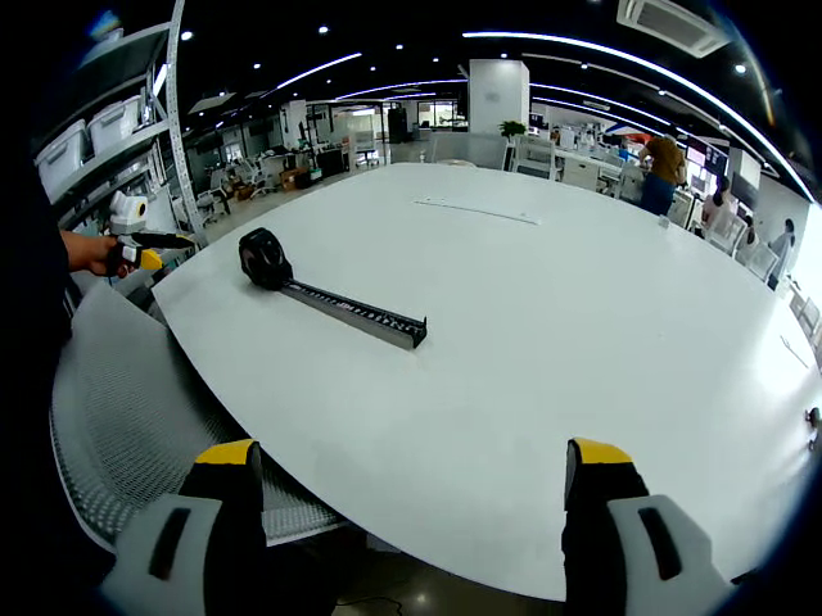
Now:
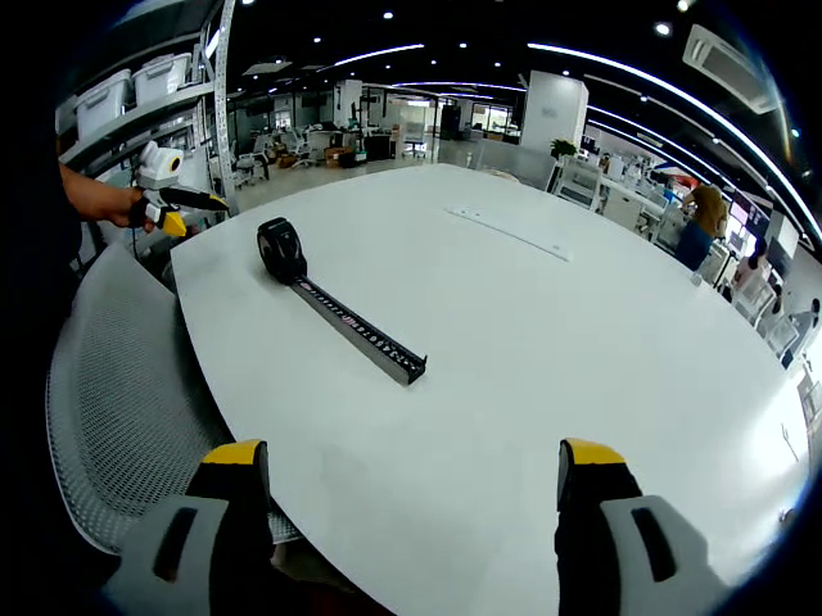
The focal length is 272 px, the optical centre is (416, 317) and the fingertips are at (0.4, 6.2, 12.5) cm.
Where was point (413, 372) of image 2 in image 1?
[417, 334]
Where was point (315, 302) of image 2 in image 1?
[306, 298]
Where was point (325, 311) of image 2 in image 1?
[318, 303]
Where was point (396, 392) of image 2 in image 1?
[401, 357]
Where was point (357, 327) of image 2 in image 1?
[353, 310]
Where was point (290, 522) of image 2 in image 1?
[328, 508]
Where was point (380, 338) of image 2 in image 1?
[378, 313]
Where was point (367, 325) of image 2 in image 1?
[363, 305]
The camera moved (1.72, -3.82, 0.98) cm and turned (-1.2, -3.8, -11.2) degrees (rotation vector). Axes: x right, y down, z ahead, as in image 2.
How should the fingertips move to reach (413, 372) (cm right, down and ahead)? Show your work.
Match in image 1: (417, 334)
Lens distortion: small
With the camera's turn undone = (417, 334) rotated by (1.2, 3.8, 11.2) degrees = (432, 330)
Disparity in y = 330 - 372 = -42 px
Pixels from centre = 330 - 317 = 13 px
Depth = (focal length * move down - pixels from centre * move ahead) / disparity = (272 * (-3.82) - 13 * 0.98) / (-42) = (-1039.04 - 12.74) / (-42) = -1051.78 / (-42) = 25.0 cm
Right of the camera = (x - centre x) * depth / focal length = (413 - 416) * 25.0 / 272 = -0.3 cm
Down from the camera = (y - centre y) * depth / focal length = (372 - 317) * 25.0 / 272 = 5.1 cm
From the fingertips = (right, down, depth) - fingertips = (-0.3, 5.1, 25.0) - (0.4, 6.2, 12.5) = (-0.7, -1.1, 12.5) cm
Between the fingers? no
